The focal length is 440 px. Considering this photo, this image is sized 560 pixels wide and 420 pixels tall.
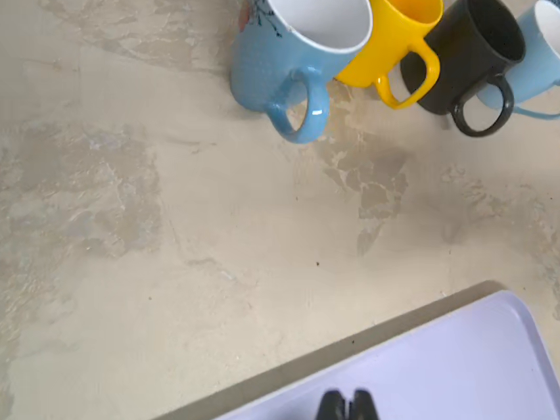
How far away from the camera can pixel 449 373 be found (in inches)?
13.34

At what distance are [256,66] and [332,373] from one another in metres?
0.197

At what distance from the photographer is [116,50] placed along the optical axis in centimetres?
31.8

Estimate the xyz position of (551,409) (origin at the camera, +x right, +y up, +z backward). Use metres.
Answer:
(0.240, -0.164, -0.369)

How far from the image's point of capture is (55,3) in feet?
1.022

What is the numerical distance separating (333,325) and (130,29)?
24.2 cm

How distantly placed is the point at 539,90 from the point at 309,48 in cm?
32.6

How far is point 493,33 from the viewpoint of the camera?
0.405 meters

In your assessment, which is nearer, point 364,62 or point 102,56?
point 102,56

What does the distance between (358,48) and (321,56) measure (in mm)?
29

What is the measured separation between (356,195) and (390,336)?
106mm

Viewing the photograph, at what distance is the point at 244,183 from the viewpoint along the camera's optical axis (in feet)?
1.063

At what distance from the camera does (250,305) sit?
298 millimetres

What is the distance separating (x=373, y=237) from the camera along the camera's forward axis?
35.5cm

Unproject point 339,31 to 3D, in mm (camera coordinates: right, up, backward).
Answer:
(43, 120, -303)

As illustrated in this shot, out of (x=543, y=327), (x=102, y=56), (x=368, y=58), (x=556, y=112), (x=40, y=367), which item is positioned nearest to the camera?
(x=40, y=367)

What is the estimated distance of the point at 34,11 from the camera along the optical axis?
305mm

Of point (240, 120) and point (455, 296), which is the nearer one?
point (240, 120)

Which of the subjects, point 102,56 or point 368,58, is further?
point 368,58

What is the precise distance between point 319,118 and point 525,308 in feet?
0.898

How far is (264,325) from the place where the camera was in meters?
0.298

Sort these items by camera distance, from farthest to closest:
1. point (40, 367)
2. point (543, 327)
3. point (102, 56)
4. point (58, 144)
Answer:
point (543, 327), point (102, 56), point (58, 144), point (40, 367)

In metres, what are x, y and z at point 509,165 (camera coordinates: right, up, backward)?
(0.263, 0.048, -0.466)
